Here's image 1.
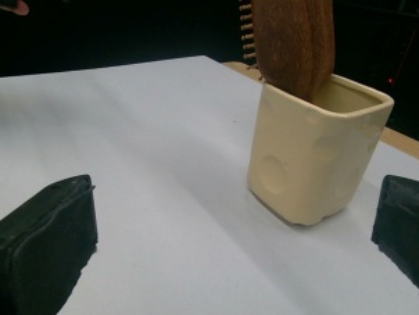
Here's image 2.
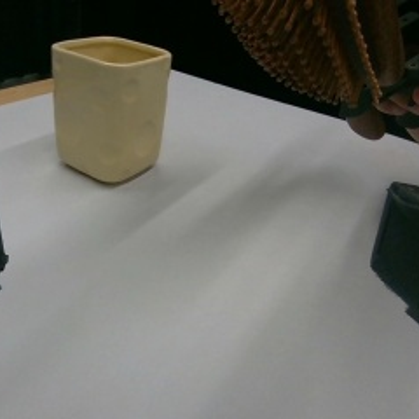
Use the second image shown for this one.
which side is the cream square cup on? Left
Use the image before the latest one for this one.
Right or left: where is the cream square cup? Right
